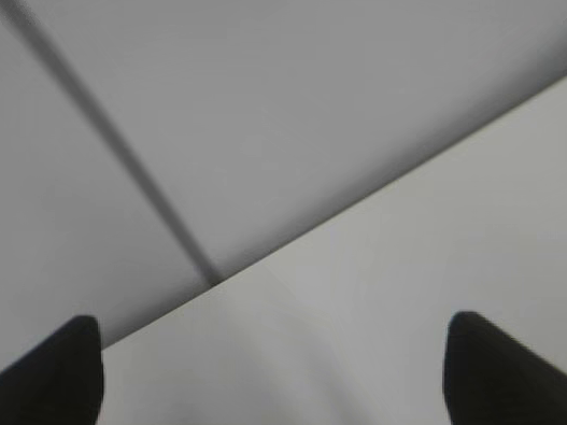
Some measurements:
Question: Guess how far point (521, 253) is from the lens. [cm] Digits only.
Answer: 30.9

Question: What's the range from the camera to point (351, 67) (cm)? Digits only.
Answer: 31.5

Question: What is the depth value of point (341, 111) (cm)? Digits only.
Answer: 33.3

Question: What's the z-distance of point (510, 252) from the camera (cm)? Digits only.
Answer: 31.1

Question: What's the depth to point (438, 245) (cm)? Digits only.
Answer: 32.4

